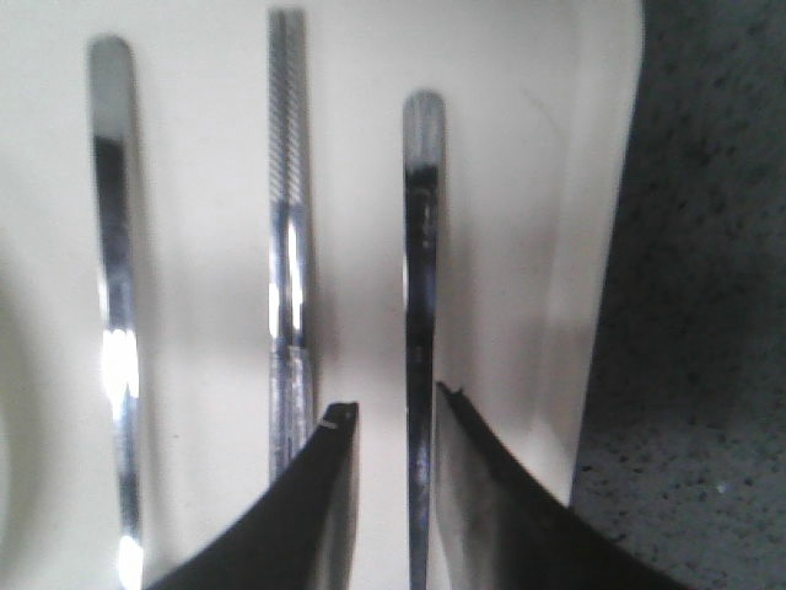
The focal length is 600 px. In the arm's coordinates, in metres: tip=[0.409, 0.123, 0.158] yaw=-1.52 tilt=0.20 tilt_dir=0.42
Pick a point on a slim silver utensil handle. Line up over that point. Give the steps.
Slim silver utensil handle: at (116, 156)
Spot straight below the gripper: (414, 377)
Gap right in the image: about -0.070 m
Gap up in the image: about 0.057 m
Image right, in the arm's axes = (cos(yaw), sin(yaw)) = (cos(-1.52), sin(-1.52)) = (0.051, -0.999)
Image up, in the arm's axes = (-sin(yaw), cos(yaw)) = (0.999, 0.051)
Move = gap right * image right + gap up * image up = -0.070 * (0.051, -0.999) + 0.057 * (0.999, 0.051) = (0.053, 0.073) m
New position = tip + move = (0.409, 0.123) + (0.053, 0.073) = (0.462, 0.196) m
Length of the move = sqrt(0.053^2 + 0.073^2) = 0.090 m
Already lined up (within 0.02 m)? 0.090 >= 0.02, so no
